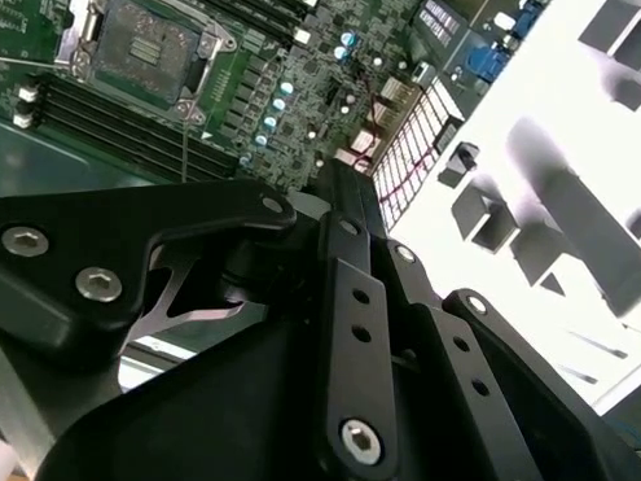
### Compute the depth of the spot at pixel (623, 326) in camera coordinates. Answer in inches. Round it. Answer in a sentence.
Its depth is about 19 inches.

### Compute the depth of the spot at pixel (504, 88) in camera coordinates. Answer in inches. Round it. Answer in a sentence.
Its depth is about 7 inches.

### Compute the depth of the spot at pixel (0, 227) in camera coordinates. Answer in inches. Round it. Answer in a sentence.
Its depth is about 3 inches.

### Compute the depth of the spot at pixel (473, 433) in camera coordinates. Answer in inches. Round it. Answer in a sentence.
Its depth is about 3 inches.

### Compute the depth of the spot at pixel (402, 113) in camera coordinates. Answer in inches. Round it. Answer in a sentence.
Its depth is about 13 inches.

### Compute the depth of the spot at pixel (355, 329) in camera coordinates. Answer in inches. Round it. Answer in a sentence.
Its depth is about 4 inches.

